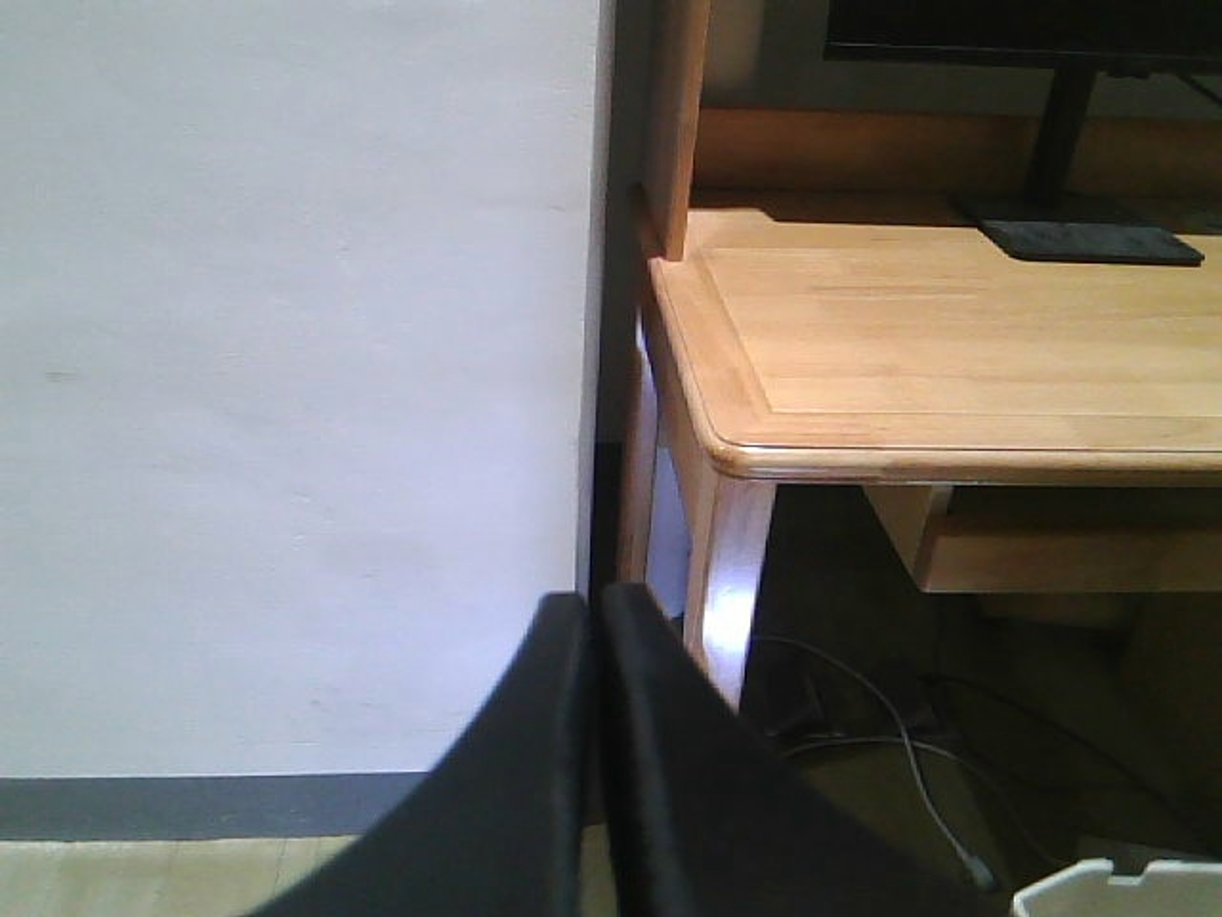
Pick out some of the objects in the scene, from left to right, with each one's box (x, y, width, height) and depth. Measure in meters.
gray power cable: [752, 636, 247, 256]; 1.122 m
black computer monitor: [825, 0, 397, 264]; 0.788 m

